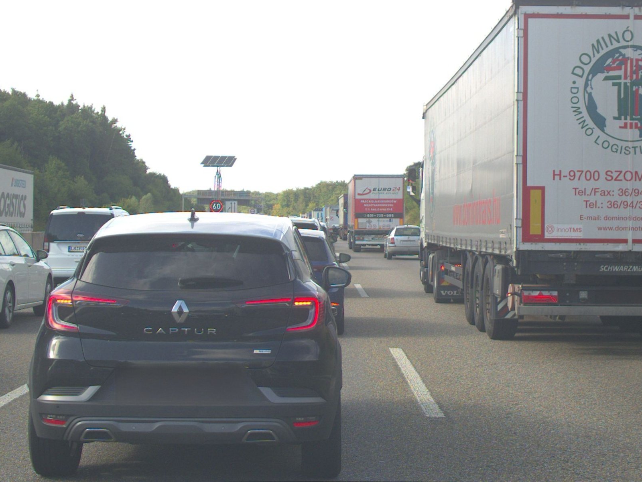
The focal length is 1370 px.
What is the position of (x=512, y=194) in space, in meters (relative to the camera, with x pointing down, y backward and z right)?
(-0.50, -15.07, 2.10)

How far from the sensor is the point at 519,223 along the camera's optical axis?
15428 millimetres

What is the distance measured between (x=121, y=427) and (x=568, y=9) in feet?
29.9

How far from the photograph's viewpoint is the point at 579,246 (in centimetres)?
1492

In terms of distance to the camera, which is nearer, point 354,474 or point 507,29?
point 354,474

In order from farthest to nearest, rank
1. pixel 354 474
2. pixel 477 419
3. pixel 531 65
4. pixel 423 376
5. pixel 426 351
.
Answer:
pixel 426 351 > pixel 531 65 > pixel 423 376 > pixel 477 419 > pixel 354 474

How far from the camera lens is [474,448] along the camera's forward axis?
9.29 metres

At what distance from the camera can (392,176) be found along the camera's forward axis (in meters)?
69.7

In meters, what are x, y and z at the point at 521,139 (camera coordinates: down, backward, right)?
(-1.10, -15.02, 2.19)

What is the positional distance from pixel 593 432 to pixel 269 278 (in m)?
3.45

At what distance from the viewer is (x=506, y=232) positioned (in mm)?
16662

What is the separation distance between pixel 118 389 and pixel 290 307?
1018 mm

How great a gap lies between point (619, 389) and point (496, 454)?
13.3 ft

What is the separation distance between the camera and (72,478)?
305 inches

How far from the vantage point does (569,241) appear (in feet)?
48.9

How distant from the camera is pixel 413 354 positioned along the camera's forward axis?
16.0 meters

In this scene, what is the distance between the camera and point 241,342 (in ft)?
24.0

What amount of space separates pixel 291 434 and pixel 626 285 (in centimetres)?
1059

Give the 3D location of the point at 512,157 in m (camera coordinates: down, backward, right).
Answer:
(-0.90, -14.96, 2.09)

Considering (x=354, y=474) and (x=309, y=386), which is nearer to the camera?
(x=309, y=386)

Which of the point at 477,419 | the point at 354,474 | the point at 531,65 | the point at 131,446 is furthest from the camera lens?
the point at 531,65

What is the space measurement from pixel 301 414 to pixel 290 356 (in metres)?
0.31

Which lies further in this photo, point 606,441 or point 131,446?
point 606,441
